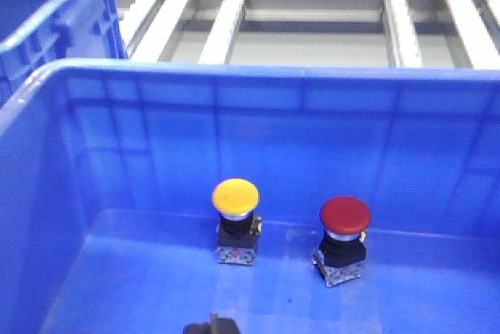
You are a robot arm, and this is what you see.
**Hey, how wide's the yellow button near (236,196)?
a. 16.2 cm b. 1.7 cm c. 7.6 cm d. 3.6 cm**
d

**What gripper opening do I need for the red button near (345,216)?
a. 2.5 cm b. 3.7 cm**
b

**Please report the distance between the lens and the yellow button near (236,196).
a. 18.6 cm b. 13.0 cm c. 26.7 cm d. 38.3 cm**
d

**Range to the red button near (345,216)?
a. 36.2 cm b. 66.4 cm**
a

